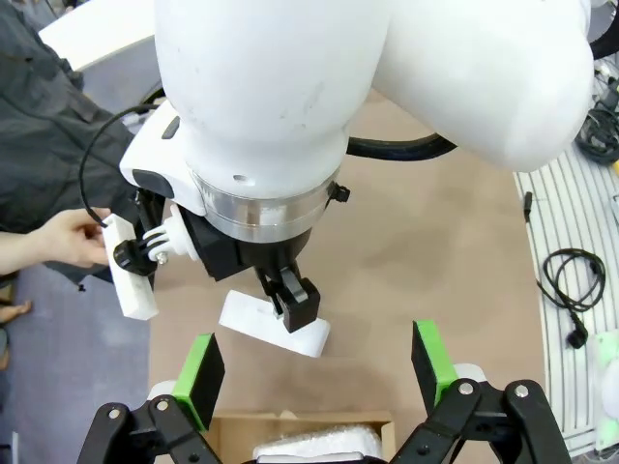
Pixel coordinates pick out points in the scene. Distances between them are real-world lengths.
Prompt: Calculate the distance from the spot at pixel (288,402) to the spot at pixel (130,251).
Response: 34.1 cm

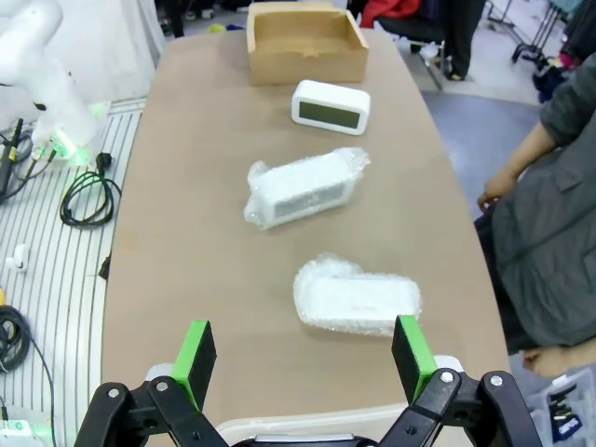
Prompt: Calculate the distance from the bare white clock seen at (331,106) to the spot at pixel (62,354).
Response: 69.6 cm

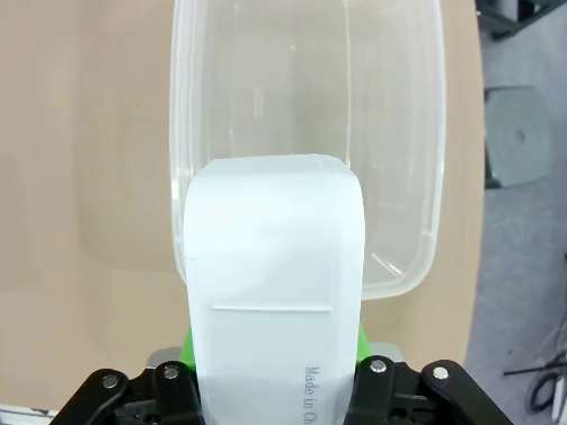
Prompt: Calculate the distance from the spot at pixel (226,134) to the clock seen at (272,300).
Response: 30.3 cm

